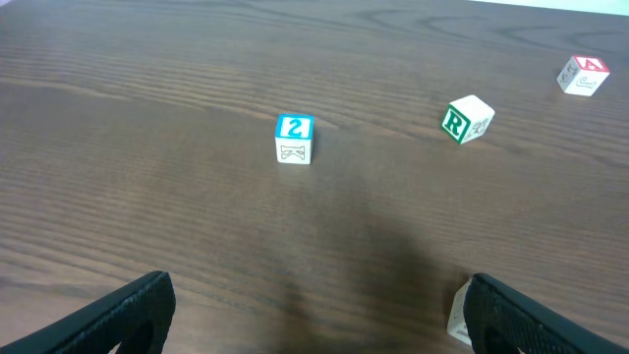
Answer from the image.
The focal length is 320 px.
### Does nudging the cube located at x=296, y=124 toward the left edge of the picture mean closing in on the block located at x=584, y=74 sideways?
No.

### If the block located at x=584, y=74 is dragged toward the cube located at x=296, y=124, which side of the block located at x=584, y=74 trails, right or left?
Right.

